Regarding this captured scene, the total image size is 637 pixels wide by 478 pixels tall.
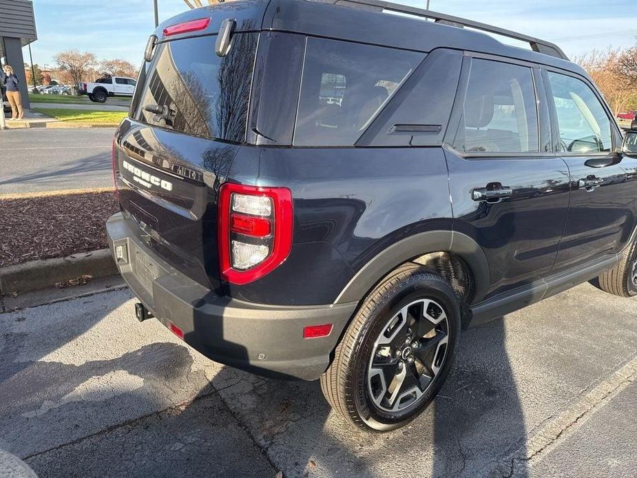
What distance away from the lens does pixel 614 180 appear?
3.47 m

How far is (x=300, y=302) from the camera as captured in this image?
6.63 feet

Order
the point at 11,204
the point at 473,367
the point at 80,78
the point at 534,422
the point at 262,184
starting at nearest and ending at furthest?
the point at 262,184 → the point at 534,422 → the point at 473,367 → the point at 11,204 → the point at 80,78

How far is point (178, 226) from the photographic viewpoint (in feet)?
7.25

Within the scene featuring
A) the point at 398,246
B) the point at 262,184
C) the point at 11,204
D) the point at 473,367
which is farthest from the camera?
the point at 11,204

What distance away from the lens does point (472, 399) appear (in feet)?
9.21

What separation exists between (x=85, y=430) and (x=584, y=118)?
12.4 feet

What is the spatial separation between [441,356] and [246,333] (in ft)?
3.94

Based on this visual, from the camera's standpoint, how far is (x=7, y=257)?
4.00m

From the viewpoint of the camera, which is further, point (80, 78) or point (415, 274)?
point (80, 78)

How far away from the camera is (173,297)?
215 centimetres

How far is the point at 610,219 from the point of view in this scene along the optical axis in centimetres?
356

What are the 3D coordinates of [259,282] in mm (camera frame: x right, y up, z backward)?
(-245, -183, -1952)

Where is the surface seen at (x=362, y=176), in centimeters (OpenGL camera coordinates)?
(19, 27, -204)

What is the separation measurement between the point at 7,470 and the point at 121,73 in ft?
219

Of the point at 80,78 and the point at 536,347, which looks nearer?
the point at 536,347

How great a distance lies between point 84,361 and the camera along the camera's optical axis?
9.70 ft

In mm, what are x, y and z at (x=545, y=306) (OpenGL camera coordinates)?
(2018, -602, -4148)

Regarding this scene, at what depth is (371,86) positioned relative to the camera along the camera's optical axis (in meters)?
2.19

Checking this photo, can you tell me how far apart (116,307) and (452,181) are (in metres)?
2.74

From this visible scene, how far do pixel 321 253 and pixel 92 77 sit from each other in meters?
67.9

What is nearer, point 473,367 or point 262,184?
point 262,184

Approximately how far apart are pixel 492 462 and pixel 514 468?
0.33 feet
